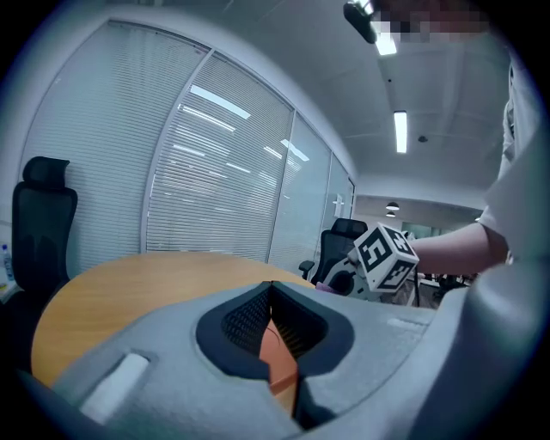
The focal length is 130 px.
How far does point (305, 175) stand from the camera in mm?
1657

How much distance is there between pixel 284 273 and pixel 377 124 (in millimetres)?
3698

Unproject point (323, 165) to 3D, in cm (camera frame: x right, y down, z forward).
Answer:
(82.0, -88.8, 198.3)

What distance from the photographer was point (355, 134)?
2.618 metres

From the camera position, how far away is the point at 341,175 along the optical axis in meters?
2.604

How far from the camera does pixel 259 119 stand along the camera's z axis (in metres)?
1.067

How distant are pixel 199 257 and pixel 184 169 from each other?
0.587 metres

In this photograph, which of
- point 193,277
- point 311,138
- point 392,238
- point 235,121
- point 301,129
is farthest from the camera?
point 311,138

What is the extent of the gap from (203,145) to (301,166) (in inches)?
45.72

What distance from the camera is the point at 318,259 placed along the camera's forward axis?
2288 mm

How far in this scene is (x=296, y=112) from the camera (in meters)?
1.385

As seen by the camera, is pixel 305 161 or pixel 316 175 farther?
pixel 316 175

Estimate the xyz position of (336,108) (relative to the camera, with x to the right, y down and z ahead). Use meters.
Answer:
(1.335, -2.363, 2.119)

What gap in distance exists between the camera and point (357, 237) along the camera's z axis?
1.116 meters

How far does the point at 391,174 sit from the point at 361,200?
1.598m

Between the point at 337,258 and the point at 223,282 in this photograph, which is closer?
the point at 223,282

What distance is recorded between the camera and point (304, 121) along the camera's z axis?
1.529m
